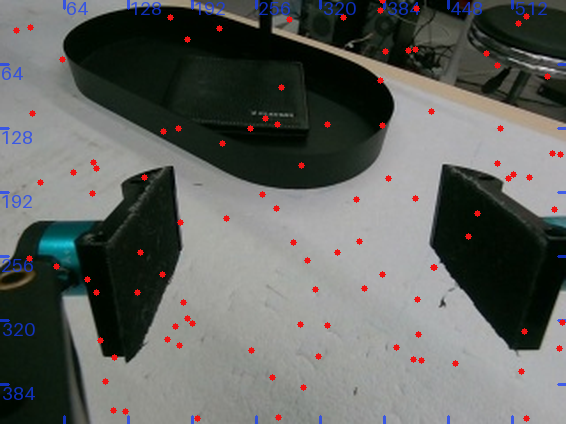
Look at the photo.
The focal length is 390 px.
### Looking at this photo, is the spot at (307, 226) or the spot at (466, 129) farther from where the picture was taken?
The spot at (466, 129).

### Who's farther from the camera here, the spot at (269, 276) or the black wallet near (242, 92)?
The black wallet near (242, 92).

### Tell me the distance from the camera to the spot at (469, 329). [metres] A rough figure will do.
0.19 meters.

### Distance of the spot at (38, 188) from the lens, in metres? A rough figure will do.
0.24 meters.

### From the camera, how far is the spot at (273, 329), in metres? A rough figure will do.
0.19 meters.

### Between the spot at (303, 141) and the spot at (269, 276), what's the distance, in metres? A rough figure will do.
0.12 meters.

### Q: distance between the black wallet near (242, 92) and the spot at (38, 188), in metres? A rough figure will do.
0.16 meters.

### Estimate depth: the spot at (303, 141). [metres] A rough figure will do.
0.29 meters.

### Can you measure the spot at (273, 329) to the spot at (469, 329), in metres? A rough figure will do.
0.10 meters.

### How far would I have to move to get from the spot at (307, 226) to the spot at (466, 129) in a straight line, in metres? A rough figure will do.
0.18 meters.

